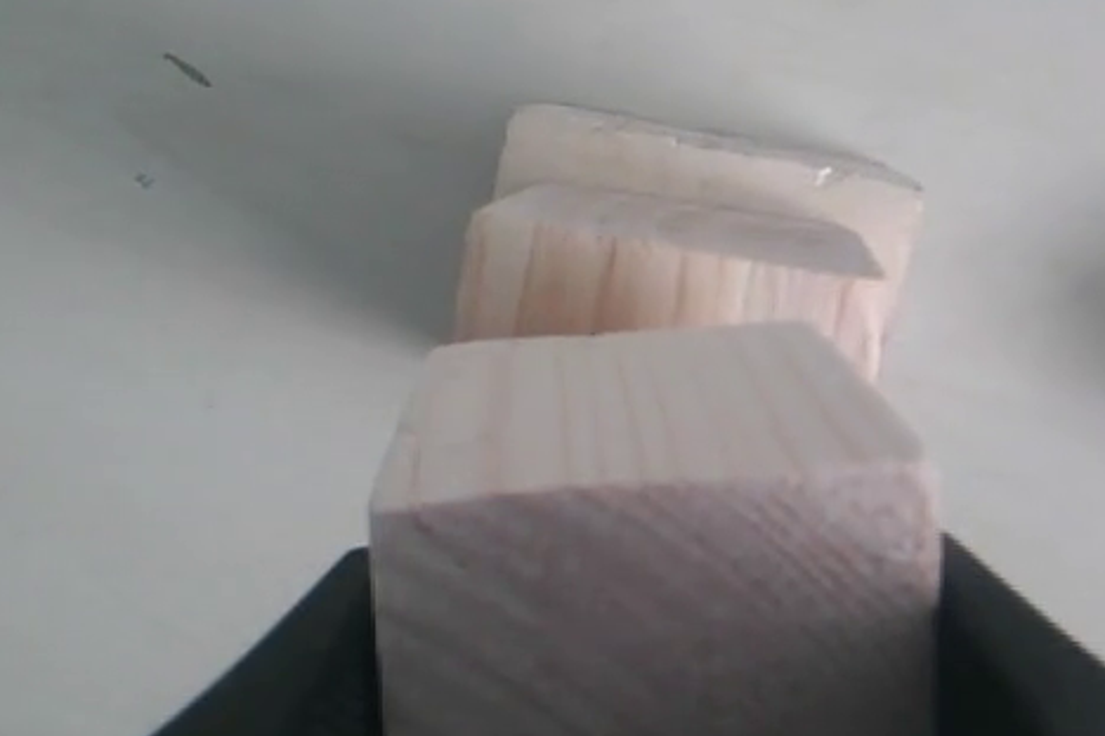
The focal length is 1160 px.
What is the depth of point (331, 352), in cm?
31.4
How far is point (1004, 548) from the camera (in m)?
0.305
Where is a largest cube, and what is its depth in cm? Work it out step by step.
Location: (657, 546)
Endpoints: (378, 621), (931, 621)
Span in pixels = 931 - 378 = 553 px
True span ~ 4.7 cm
Depth = focal length * true span / span in pixels = 1160 * 4.7 / 553 = 9.9 cm
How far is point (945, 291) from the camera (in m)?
0.294
